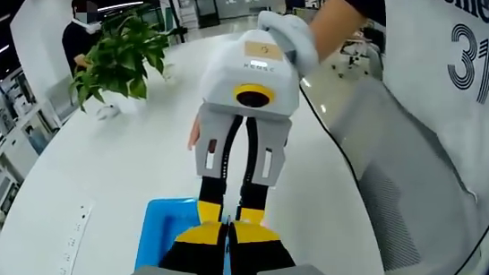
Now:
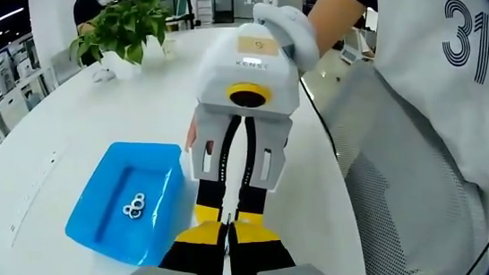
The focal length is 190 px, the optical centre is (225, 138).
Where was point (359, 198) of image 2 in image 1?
[375, 205]
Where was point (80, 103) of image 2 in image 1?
[92, 146]
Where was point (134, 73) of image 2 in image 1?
[139, 106]
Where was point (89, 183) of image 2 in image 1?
[141, 244]
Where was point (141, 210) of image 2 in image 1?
hidden
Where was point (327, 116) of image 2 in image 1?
[337, 133]
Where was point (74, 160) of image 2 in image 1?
[108, 213]
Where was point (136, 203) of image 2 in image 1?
hidden
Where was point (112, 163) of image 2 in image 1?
[154, 217]
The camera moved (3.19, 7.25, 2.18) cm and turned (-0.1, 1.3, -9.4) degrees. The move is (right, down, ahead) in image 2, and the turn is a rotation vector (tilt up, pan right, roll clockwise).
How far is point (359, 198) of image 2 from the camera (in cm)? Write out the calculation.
In image 1: (375, 205)
Lens distortion: too large to triangulate
Depth ≈ 24.4 cm
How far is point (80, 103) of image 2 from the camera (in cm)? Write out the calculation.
In image 1: (92, 146)
Lens distortion: too large to triangulate
Depth ≈ 52.1 cm
